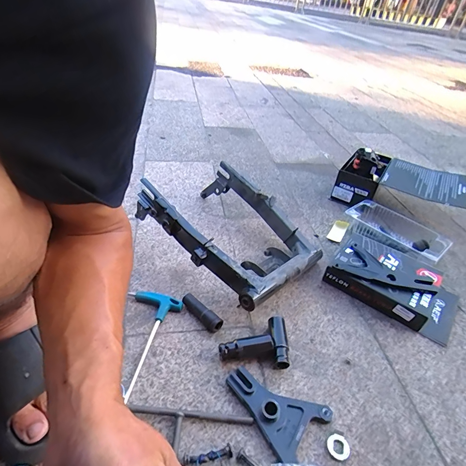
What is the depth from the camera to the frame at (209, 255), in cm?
63.2
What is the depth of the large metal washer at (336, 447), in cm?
39.2
